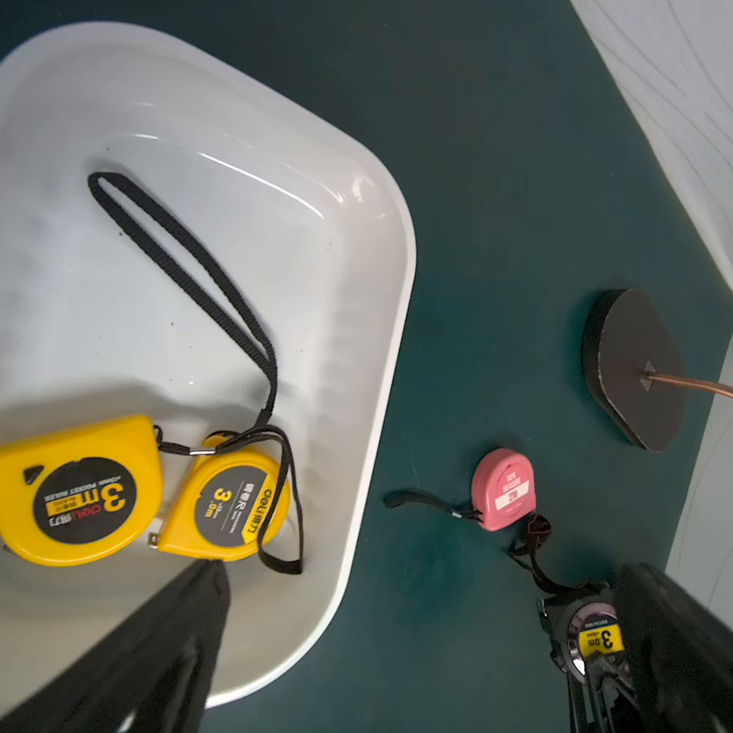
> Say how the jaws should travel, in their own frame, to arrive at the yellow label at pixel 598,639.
Right: 13.3 centimeters, down: 23.4 centimeters, forward: 12.4 centimeters.
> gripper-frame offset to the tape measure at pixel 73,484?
Left: 14.7 centimeters, down: 3.5 centimeters, forward: 6.8 centimeters.
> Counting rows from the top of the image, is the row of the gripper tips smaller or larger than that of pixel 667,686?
Smaller.
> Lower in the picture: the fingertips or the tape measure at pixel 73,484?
The fingertips.
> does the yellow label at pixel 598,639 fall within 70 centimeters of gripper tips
Yes.
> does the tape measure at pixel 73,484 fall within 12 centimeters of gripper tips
No.
